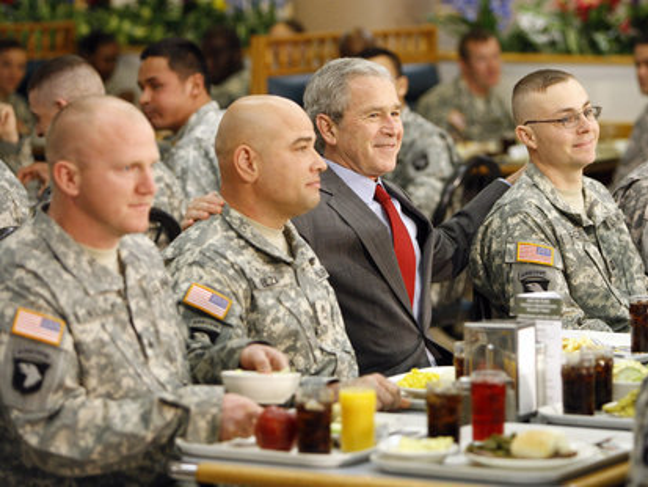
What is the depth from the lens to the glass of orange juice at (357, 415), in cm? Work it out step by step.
Opposite edges: (357, 387), (357, 452)
Physical size across the line of sight ≈ 12.4 cm
Apparent size = 452 - 387 = 65 px
Focal length ≈ 2250 px
Depth = focal length × physical size / apparent size = 2250 × 12.4 / 65 = 429.2 cm
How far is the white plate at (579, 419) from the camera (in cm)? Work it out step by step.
Opposite edges: (536, 414), (634, 422)
Physical size across the line of sight ≈ 20.6 cm
Apparent size = √((634 - 536)² + (422 - 414)²) = 98 px
Depth = focal length × physical size / apparent size = 2250 × 20.6 / 98 = 473.0 cm
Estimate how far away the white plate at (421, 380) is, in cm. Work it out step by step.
Opposite edges: (389, 379), (454, 372)
Physical size across the line of sight ≈ 15.6 cm
Apparent size = √((454 - 389)² + (379 - 372)²) = 65 px
Depth = focal length × physical size / apparent size = 2250 × 15.6 / 65 = 540.0 cm
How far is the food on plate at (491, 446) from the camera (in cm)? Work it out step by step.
Opposite edges: (466, 446), (511, 446)
Physical size across the line of sight ≈ 8.2 cm
Apparent size = 511 - 466 = 45 px
Depth = focal length × physical size / apparent size = 2250 × 8.2 / 45 = 410.0 cm
